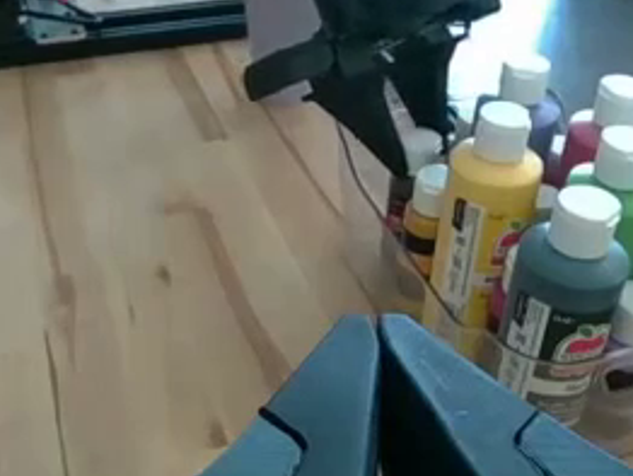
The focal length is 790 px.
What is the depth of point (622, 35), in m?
2.990
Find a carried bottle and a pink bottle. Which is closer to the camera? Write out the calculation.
Carried bottle: at (573, 264), depth ≈ 34.1 cm
Pink bottle: at (622, 97), depth ≈ 41.9 cm
Depths: 34.1 < 41.9
Closer: carried bottle
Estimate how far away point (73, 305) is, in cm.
51.5
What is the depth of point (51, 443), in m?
0.426
